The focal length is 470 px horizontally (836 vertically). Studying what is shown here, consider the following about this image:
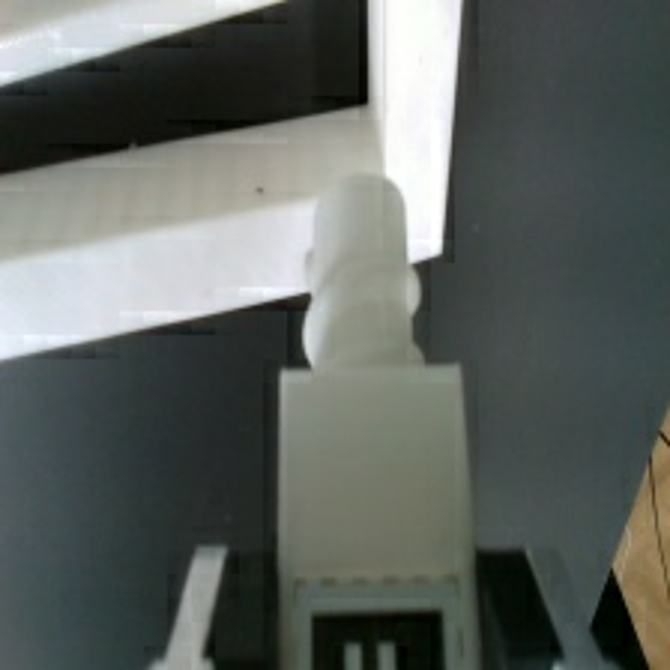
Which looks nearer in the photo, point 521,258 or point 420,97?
point 420,97

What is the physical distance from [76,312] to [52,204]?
0.021 m

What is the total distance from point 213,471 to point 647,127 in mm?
205

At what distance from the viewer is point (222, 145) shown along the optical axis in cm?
16.2

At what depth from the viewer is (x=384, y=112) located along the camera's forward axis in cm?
14.2

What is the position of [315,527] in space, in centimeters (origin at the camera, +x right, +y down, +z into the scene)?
(-0.4, 1.8, 7.4)

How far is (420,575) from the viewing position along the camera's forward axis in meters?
0.073

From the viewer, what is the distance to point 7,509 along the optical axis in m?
0.218

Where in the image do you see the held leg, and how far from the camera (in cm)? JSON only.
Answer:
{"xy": [375, 450], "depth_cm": 7.6}

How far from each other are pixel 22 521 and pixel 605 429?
297 mm

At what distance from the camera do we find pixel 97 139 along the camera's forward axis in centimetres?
15.9

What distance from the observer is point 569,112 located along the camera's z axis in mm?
180

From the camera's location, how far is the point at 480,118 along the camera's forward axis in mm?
176

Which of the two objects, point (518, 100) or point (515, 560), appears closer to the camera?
point (515, 560)

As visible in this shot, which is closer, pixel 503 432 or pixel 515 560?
pixel 515 560

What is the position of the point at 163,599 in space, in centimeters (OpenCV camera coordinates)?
(-9.7, 8.3, 26.0)

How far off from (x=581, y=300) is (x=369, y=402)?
0.585 ft

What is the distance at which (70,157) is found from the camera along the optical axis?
160 millimetres
